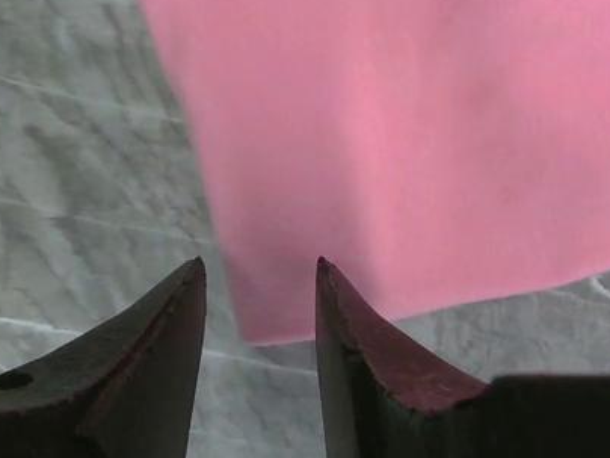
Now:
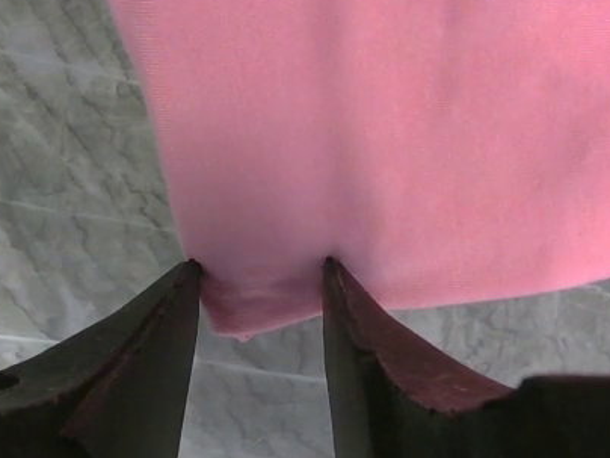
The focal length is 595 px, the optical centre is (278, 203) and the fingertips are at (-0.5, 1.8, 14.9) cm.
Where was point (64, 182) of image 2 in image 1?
[117, 200]
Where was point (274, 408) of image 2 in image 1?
[290, 402]
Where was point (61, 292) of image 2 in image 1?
[111, 293]
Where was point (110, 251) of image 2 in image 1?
[153, 258]
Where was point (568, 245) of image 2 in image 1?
[535, 251]
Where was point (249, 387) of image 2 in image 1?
[269, 382]
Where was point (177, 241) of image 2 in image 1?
[207, 249]
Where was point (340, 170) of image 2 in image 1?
[345, 188]
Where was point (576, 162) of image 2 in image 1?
[537, 178]
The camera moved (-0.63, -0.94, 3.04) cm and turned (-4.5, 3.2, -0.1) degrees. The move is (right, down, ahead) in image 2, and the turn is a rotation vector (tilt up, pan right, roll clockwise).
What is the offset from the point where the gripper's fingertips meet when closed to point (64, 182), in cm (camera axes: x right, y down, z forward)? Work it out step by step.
Match in image 1: (117, 200)
Lens distortion: small
Without the rotation = (117, 200) rotated by (4.5, -3.2, 0.1) degrees = (80, 152)
Parallax in y = 152 - 182 = -30 px
Pixels from centre = 152 - 203 = -51 px
Depth = (focal length * move down - pixels from centre * move ahead) / parallax = (595 * (-0.94) - (-51) * 3.04) / (-30) = (-559.3 - (-155.04)) / (-30) = -404.26 / (-30) = 13.5 cm
Right of the camera = (x - centre x) * depth / focal length = (64 - 278) * 13.5 / 595 = -4.9 cm
Down from the camera = (y - centre y) * depth / focal length = (182 - 203) * 13.5 / 595 = -0.5 cm
Offset = (right, down, depth) - fingertips = (-4.9, -0.5, 13.5) - (-0.5, 1.8, 14.9) = (-4.4, -2.3, -1.4) cm
Between the fingers? no
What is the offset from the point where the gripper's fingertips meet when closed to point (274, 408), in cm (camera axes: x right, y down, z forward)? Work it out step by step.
Match in image 1: (290, 402)
Lens distortion: small
Without the rotation = (290, 402) rotated by (4.5, -3.2, 0.1) degrees = (257, 351)
Parallax in y = 351 - 408 = -57 px
Pixels from centre = 351 - 203 = 148 px
Depth = (focal length * move down - pixels from centre * move ahead) / parallax = (595 * (-0.94) - 148 * 3.04) / (-57) = (-559.3 - 449.92) / (-57) = -1009.22 / (-57) = 17.7 cm
Right of the camera = (x - centre x) * depth / focal length = (274 - 278) * 17.7 / 595 = -0.1 cm
Down from the camera = (y - centre y) * depth / focal length = (408 - 203) * 17.7 / 595 = 6.1 cm
Offset = (right, down, depth) - fingertips = (-0.1, 6.1, 17.7) - (-0.5, 1.8, 14.9) = (0.4, 4.3, 2.8) cm
Between the fingers? no
